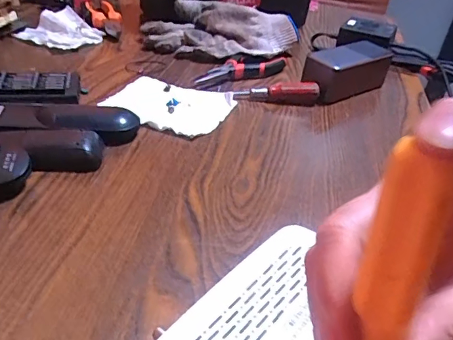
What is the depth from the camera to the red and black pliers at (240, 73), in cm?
59.9
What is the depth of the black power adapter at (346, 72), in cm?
59.6
